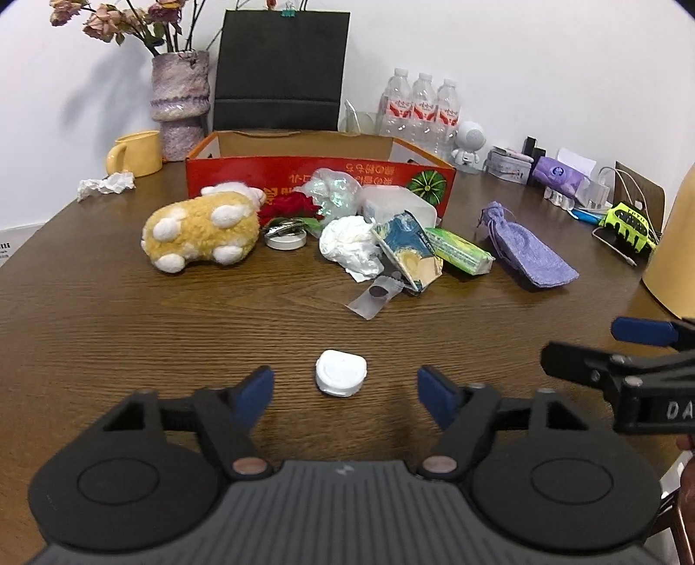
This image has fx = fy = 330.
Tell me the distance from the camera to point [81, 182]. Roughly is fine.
15 in
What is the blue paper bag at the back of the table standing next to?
The paper bag is actually black, not blue, and it stands beside a vase of dried-looking flowers.
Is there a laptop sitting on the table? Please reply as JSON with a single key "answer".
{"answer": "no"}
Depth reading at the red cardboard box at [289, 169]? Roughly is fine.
13 in
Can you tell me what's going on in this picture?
A black robotic gripper reaches over a brown wooden table toward a small round white object, with a plush toy, crumpled wrappers, a red box, bottles and other odds and ends further back.
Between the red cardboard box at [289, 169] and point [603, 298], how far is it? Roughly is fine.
16 in
